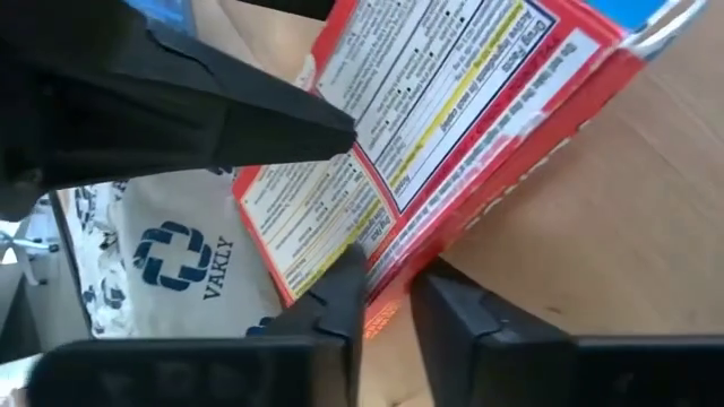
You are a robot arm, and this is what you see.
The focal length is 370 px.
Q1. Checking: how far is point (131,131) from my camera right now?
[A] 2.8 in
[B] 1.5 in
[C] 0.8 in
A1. A

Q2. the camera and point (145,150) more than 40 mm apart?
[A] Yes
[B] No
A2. A

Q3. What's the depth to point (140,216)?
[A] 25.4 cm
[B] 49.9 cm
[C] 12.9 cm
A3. C

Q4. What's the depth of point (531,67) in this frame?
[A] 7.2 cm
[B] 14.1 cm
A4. A

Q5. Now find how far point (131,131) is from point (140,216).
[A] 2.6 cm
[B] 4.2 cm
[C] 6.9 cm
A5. C

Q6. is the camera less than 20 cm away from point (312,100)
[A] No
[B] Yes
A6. B

